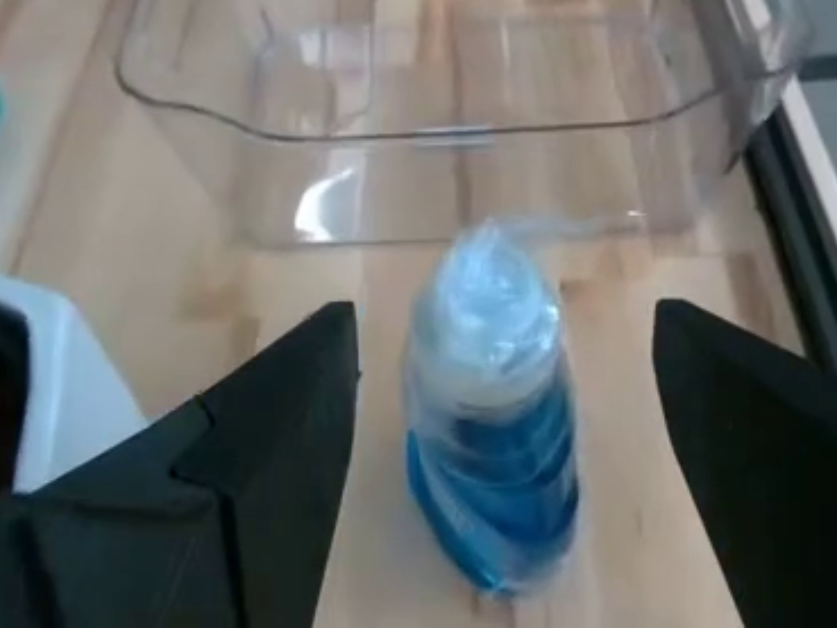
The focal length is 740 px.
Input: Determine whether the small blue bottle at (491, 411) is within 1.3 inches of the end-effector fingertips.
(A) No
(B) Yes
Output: A
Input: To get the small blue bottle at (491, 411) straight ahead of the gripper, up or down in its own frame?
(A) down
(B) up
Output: A
